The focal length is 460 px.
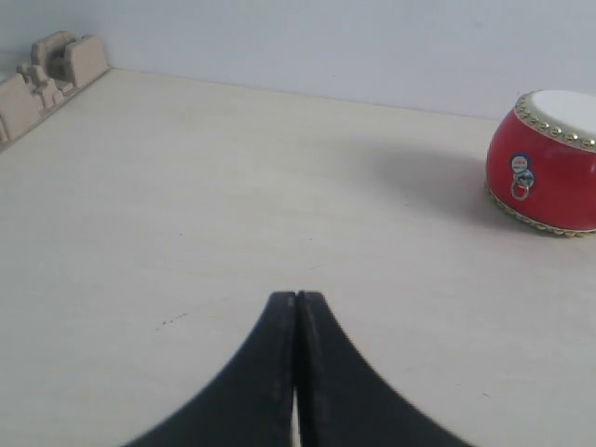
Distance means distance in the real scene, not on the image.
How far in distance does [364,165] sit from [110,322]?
1.022ft

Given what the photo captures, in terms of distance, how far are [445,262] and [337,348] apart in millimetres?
331

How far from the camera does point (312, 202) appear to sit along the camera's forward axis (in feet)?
1.473

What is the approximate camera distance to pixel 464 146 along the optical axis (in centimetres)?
57.4

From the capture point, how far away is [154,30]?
63.3 centimetres

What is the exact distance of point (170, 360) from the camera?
0.295 m

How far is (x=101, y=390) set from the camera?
276 mm

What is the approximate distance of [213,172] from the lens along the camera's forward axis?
477mm

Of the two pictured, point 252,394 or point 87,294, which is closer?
point 252,394

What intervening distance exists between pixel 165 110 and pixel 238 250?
0.921 ft

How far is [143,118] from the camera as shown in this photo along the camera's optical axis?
0.561 m

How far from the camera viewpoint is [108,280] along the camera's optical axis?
345 mm

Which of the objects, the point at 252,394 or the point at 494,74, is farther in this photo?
the point at 494,74

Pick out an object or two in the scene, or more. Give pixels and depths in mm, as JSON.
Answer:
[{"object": "beige fixture", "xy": [51, 65], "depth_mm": 613}, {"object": "small round sticker", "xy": [521, 168], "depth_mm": 419}]

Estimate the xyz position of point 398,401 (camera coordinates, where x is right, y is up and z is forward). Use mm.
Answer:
(16, -31, 71)

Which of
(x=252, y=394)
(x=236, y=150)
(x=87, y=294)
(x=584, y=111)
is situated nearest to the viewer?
(x=252, y=394)

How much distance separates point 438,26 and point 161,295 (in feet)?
1.546

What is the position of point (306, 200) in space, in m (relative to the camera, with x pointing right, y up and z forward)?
(0.010, 0.002, 0.451)
